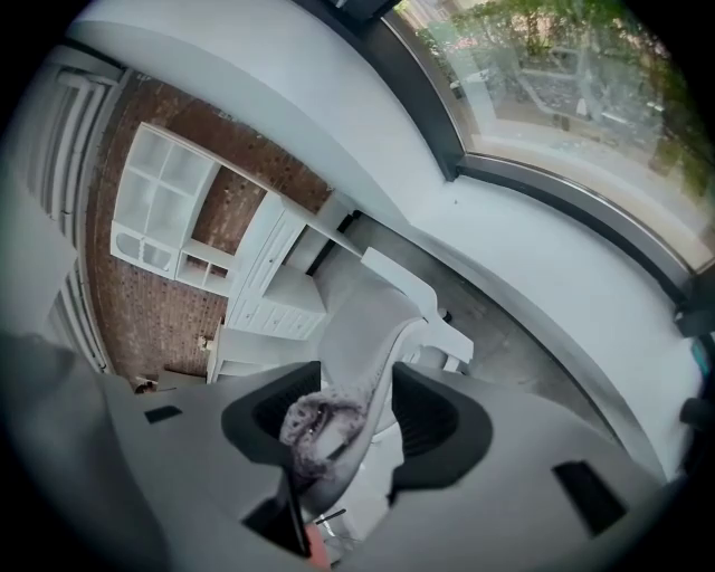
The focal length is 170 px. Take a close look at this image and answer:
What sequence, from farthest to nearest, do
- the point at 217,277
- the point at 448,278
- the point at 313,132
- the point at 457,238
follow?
the point at 217,277, the point at 448,278, the point at 457,238, the point at 313,132

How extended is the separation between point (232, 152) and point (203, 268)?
1.048 metres

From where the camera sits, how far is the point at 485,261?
423 mm

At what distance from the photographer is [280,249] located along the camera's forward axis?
930mm

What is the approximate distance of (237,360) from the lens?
4.607ft

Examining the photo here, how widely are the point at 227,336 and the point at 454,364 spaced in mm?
2055

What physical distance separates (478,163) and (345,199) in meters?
1.213

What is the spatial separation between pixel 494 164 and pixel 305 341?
1767mm

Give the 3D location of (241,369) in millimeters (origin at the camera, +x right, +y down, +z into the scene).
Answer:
(-1334, 975, 1580)

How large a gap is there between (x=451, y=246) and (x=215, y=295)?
209.8 centimetres

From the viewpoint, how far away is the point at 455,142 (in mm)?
461

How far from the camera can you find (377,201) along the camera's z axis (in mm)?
734

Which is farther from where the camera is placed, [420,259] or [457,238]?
[420,259]

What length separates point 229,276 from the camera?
138.2 centimetres

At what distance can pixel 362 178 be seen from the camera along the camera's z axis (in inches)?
21.59

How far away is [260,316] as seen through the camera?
1147mm

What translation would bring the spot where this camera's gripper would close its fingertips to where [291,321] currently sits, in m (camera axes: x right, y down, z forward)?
(-0.552, 0.256, 1.207)

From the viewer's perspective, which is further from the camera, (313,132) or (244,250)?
(244,250)

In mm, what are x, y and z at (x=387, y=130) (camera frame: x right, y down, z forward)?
(82, -453, 395)

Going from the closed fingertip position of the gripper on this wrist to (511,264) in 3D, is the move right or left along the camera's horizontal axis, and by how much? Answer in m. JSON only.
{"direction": "right", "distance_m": 0.420}

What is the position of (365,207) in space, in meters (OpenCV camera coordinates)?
(0.046, -0.535, 1.127)

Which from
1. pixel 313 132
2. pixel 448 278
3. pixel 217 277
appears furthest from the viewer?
pixel 217 277

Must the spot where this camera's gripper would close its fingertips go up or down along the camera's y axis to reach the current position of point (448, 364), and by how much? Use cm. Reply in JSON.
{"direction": "down", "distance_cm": 14.8}

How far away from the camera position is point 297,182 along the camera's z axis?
128.5 centimetres

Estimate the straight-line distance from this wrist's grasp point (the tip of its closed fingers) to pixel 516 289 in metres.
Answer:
0.486

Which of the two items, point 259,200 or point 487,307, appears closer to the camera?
point 487,307

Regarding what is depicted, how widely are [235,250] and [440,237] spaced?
5.453 feet
